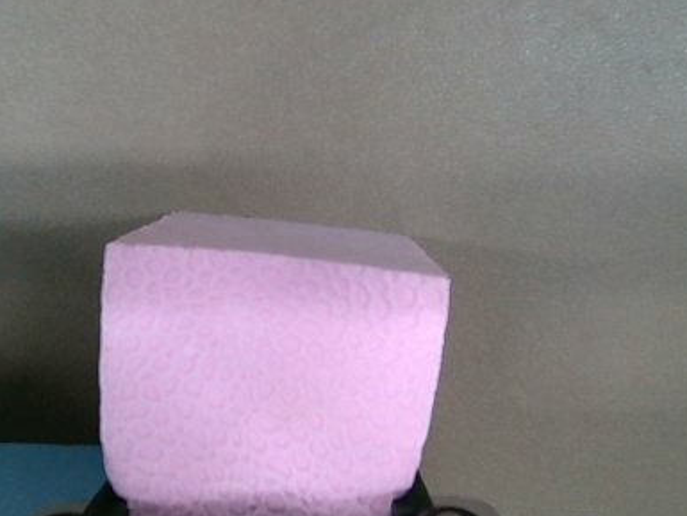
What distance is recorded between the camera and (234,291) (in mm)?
115

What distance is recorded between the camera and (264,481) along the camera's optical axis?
120 mm

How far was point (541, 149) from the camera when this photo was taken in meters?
0.18

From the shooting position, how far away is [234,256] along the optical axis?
4.49 inches

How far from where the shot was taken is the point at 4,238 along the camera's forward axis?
17.9 centimetres

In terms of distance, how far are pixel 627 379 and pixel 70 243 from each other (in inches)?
6.05

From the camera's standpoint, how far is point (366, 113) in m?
0.18

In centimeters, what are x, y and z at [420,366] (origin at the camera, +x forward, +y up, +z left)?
(11.8, -1.8, -1.3)

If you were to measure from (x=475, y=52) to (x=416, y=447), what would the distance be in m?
0.10

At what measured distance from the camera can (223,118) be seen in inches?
6.87

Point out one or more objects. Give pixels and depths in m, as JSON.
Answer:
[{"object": "pink block", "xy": [272, 395], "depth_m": 0.118}]

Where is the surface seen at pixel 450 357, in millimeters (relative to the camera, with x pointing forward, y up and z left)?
(189, -27, -29)

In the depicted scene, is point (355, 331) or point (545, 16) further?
point (545, 16)

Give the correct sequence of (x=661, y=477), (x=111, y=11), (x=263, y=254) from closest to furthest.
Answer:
(x=263, y=254) < (x=111, y=11) < (x=661, y=477)

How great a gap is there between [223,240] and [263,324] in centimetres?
2.0

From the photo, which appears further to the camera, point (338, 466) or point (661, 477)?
point (661, 477)

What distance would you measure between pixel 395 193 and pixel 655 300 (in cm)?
7.6

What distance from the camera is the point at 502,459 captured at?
19.6 cm
